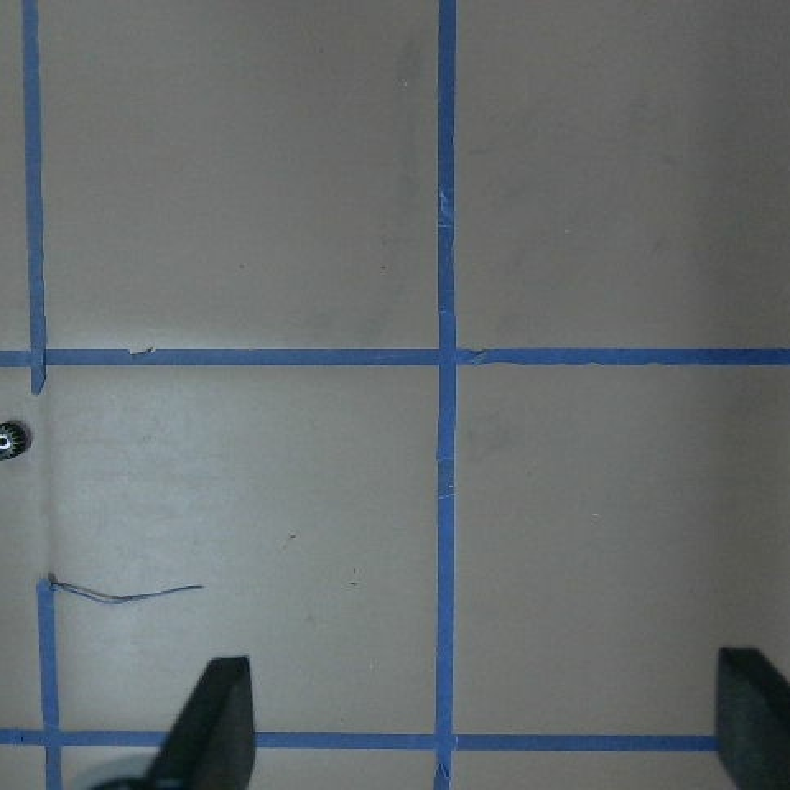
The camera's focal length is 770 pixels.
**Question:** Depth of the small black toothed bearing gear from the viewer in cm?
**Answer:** ~46 centimetres.

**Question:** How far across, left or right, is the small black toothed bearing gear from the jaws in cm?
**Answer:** Left by 26 centimetres.

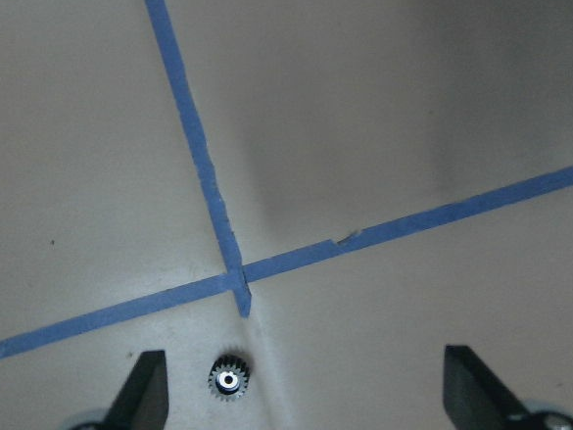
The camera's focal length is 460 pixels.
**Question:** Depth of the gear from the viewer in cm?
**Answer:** ~25 centimetres.

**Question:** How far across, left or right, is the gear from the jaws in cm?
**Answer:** Left by 3 centimetres.

